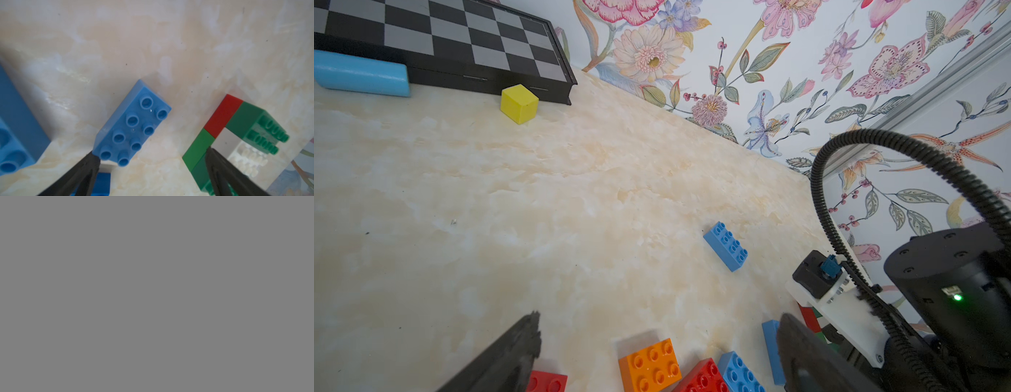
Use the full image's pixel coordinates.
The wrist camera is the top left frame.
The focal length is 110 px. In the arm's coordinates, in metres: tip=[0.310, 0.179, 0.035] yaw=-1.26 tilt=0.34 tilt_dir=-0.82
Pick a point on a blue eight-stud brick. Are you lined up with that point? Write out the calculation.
Blue eight-stud brick: pixel (132, 125)
Where the gripper would land: (147, 137)
Offset right in the picture ≈ -0.017 m
Offset up in the picture ≈ 0.033 m
Picture right, in the arm's axes = (cos(yaw), sin(yaw)) = (cos(-1.26), sin(-1.26)) = (0.306, -0.952)
Picture up, in the arm's axes = (-sin(yaw), cos(yaw)) = (0.952, 0.306)
Move = offset right × picture right + offset up × picture up = -0.017 × (0.306, -0.952) + 0.033 × (0.952, 0.306) = (0.026, 0.026) m
Target = tip + move = (0.310, 0.179) + (0.026, 0.026) = (0.336, 0.205) m
Length of the move = √(0.026² + 0.026²) = 0.037 m
Lined up (within 0.02 m)? 0.037 ≥ 0.02, so no
